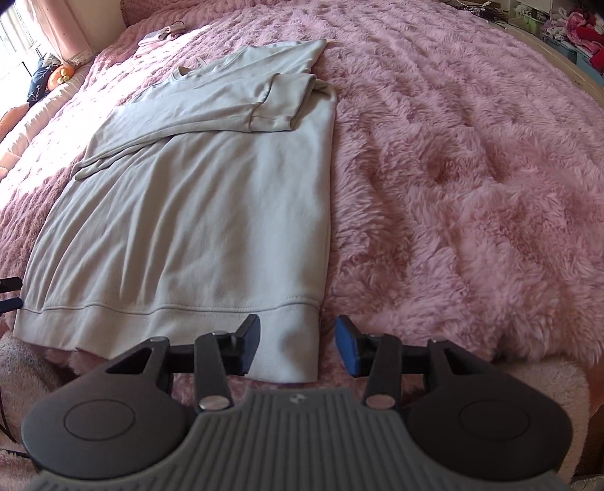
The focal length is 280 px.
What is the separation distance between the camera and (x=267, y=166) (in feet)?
0.864

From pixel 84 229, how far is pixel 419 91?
0.456 m

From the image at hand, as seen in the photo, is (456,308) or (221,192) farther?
(221,192)

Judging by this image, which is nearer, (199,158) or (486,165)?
(486,165)

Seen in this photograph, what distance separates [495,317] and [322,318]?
10.9 centimetres

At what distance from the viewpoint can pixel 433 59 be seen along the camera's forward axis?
324 millimetres

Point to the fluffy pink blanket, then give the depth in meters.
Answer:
(471, 170), 0.202 meters

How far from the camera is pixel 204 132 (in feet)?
1.073

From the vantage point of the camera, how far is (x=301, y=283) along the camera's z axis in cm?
19.1

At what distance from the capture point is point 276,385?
0.545ft

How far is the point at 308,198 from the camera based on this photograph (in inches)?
8.89

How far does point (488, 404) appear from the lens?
4.8 cm

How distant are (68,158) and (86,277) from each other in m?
0.420

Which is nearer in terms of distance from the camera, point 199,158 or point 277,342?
point 277,342

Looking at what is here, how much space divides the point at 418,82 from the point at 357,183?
209 mm

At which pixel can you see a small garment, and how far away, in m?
(162,34), 1.028 m

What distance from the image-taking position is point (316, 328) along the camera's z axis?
176mm

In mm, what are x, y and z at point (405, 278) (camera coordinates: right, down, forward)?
(71, 15, 180)

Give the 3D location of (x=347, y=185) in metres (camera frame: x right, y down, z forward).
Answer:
(0.039, -0.056, 0.221)
